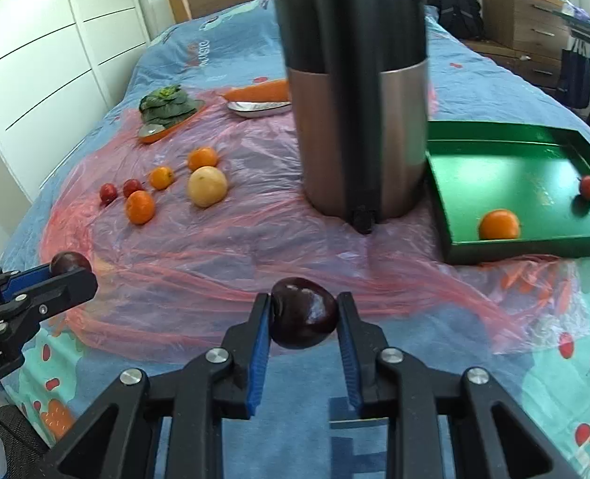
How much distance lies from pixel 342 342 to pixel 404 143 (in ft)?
0.64

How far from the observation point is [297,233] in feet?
0.93

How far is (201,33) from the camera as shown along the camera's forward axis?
3.390ft

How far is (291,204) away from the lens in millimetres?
322

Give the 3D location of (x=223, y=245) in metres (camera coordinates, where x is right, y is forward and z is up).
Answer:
(-0.075, 0.296, -0.006)

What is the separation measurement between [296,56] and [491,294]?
0.822ft

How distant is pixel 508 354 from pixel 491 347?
17 mm

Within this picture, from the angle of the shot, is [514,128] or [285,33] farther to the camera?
[514,128]

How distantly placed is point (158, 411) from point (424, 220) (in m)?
0.27

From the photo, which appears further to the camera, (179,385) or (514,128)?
(514,128)

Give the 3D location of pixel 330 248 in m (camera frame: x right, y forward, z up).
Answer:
(0.032, 0.264, -0.008)

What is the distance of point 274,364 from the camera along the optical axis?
0.678 feet

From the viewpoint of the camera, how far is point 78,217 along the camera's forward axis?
0.38m

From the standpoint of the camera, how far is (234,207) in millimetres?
332

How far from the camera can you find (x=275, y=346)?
0.21 meters

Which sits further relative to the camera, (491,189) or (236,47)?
(236,47)

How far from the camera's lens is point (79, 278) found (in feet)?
0.41

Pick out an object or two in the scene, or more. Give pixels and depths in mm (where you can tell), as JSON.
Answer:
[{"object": "small red fruit", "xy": [589, 187]}, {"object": "green tray", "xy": [546, 246], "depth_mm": 186}]
